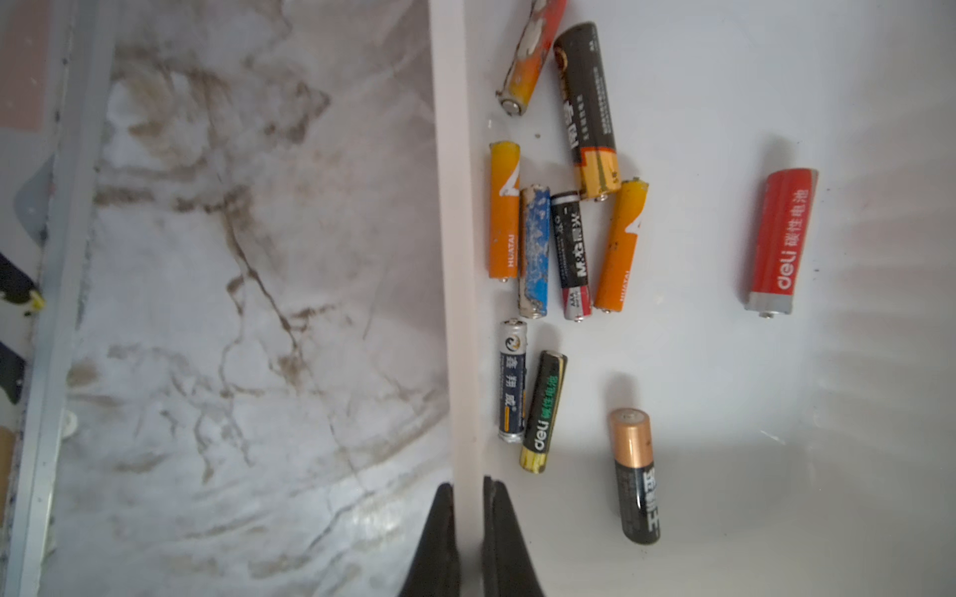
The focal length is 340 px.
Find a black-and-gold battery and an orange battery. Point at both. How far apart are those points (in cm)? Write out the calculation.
Black-and-gold battery: pixel (539, 430), depth: about 13.7 cm
Orange battery: pixel (632, 195), depth: about 12.3 cm
Gap across the image: about 9.1 cm
Depth gap = 13.7 - 12.3 = 1.4 cm
Straight-line distance = sqrt(gap across the image^2 + depth gap^2) = sqrt(9.1^2 + 1.4^2) = 9.2 cm
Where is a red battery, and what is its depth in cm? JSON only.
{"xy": [791, 185], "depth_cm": 12.3}
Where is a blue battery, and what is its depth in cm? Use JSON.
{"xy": [536, 195], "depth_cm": 12.2}
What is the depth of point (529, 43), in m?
0.115
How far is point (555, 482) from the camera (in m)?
0.145
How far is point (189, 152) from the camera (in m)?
0.125
